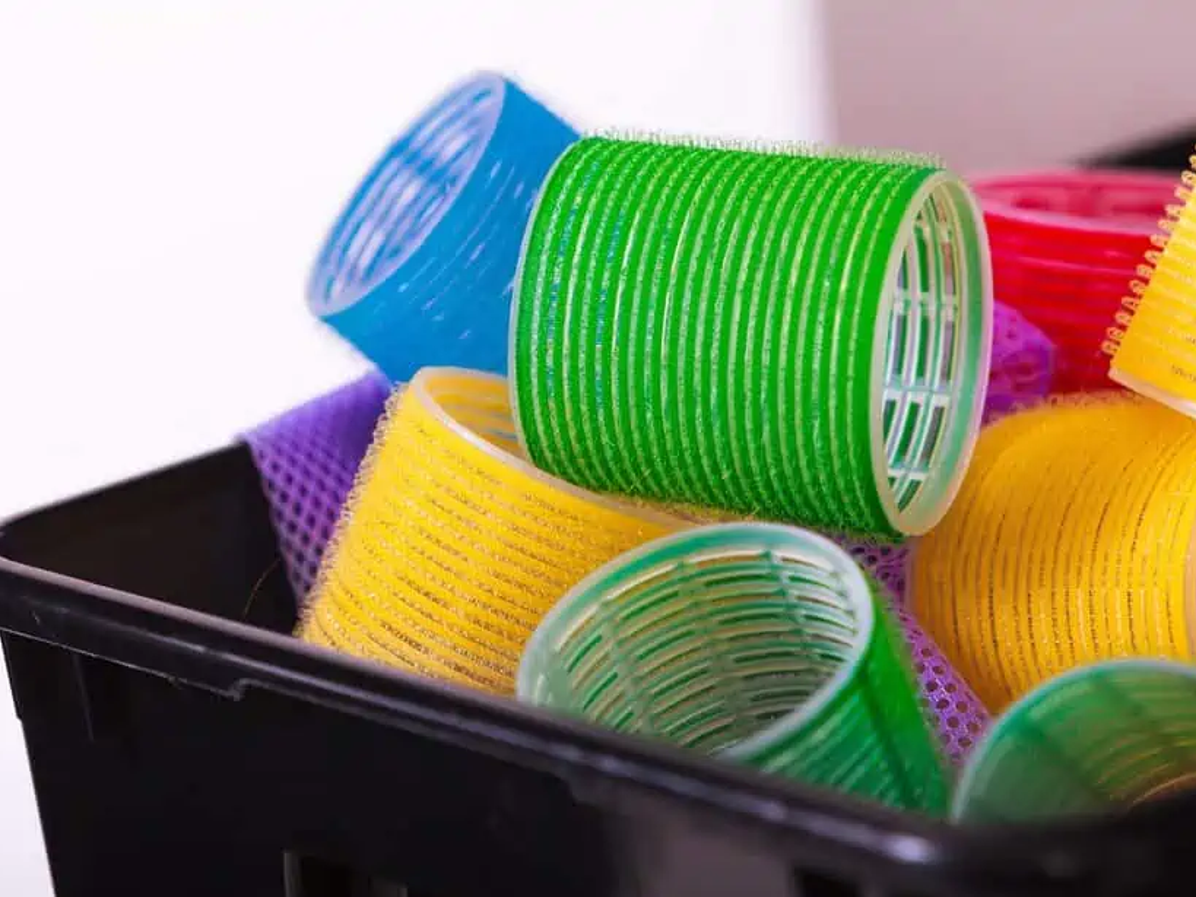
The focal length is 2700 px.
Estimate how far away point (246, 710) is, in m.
0.318
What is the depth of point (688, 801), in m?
0.273
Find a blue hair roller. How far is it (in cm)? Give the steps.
Position in the image: (441, 231)
Edges: (371, 360), (514, 85)
Size in pixels = √((514 - 371)² + (360 - 85)²) = 310 px
Physical size ≈ 4.4 cm
Distance = focal length × physical size / size in pixels = 2700 × 4.4 / 310 = 38.3 cm
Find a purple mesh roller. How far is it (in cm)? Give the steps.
Position in the image: (313, 469)
Edges: (289, 583), (365, 376)
Size in pixels = √((365 - 289)² + (583 - 376)²) = 221 px
Physical size ≈ 3.3 cm
Distance = focal length × physical size / size in pixels = 2700 × 3.3 / 221 = 40.3 cm
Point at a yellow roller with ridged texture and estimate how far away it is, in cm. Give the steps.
Position in the image: (459, 538)
Edges: (348, 652), (532, 468)
Size in pixels = √((532 - 348)² + (652 - 468)²) = 260 px
Physical size ≈ 3.4 cm
Distance = focal length × physical size / size in pixels = 2700 × 3.4 / 260 = 35.3 cm
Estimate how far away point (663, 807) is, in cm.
27.5
